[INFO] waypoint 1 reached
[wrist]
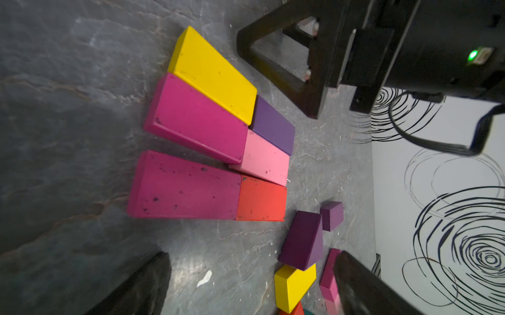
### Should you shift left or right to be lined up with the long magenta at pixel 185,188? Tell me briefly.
To reach the long magenta at pixel 185,188, the hand has to go left.

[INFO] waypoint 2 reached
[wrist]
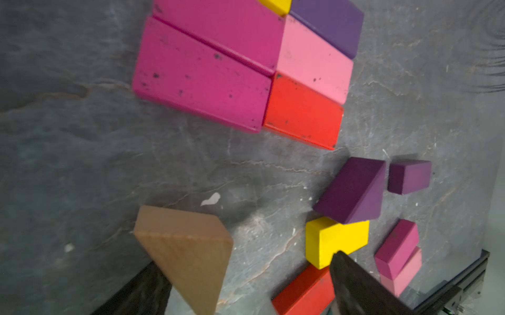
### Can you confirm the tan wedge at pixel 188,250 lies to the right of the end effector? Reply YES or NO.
NO

